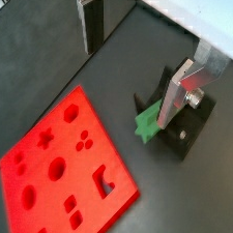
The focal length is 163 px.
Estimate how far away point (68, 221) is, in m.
0.287
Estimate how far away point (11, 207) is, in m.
0.323
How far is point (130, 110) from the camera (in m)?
0.393
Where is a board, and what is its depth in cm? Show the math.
Pixel: (62, 178)
Edge pixels: (6, 208), (114, 147)
Apparent size = √((114 − 6)² + (208 − 147)²) = 124 px
Actual size ≈ 23.9 cm
Distance from the camera = focal length × actual size ÷ apparent size = 163 × 23.9 ÷ 124 = 31.4 cm
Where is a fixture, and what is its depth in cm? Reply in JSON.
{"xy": [190, 134], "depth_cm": 33.2}
